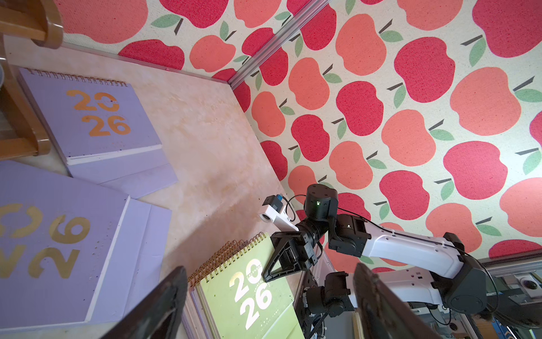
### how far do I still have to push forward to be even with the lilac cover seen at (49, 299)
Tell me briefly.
Approximately 2.3 in.

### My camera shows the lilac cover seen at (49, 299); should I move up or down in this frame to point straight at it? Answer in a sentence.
The gripper should go down.

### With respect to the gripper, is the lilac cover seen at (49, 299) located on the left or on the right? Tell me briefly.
The lilac cover seen at (49, 299)? left.

